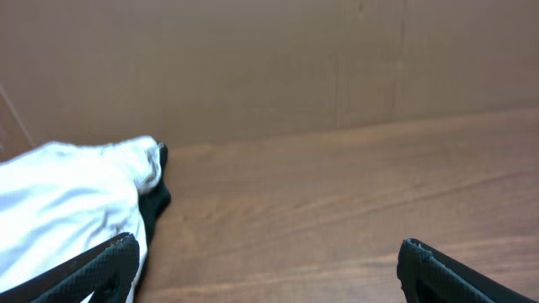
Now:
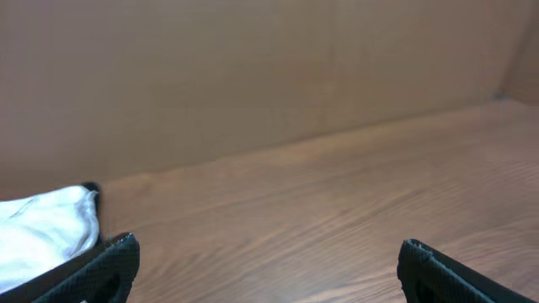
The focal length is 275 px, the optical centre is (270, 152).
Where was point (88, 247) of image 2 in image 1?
[152, 186]
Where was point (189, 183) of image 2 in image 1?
[248, 153]
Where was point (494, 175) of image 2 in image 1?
out of view
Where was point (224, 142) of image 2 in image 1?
[285, 120]
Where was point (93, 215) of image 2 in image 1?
[158, 164]
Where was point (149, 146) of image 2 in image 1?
[214, 117]
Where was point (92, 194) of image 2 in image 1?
[160, 145]
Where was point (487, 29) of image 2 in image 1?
out of view
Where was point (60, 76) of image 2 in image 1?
[147, 40]
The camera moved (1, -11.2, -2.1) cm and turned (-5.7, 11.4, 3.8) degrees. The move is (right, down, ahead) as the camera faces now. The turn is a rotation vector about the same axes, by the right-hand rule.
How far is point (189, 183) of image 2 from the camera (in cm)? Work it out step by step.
Match in image 1: (248, 153)
Lens distortion: small
Without the rotation = (248, 153) rotated by (5.7, -11.4, -3.8) degrees = (190, 128)
Disparity in y = 128 - 183 = -55 px
Pixels from centre = 128 - 152 = -24 px
Depth = (focal length * move down - pixels from centre * move ahead) / disparity = (275 * (-11.2) - (-24) * (-2.1)) / (-55) = (-3080 - 50.4) / (-55) = -3130.4 / (-55) = 56.9 cm
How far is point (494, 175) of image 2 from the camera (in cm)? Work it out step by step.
Match in image 1: out of view, so can't triangulate
Depth ≈ 56.8 cm
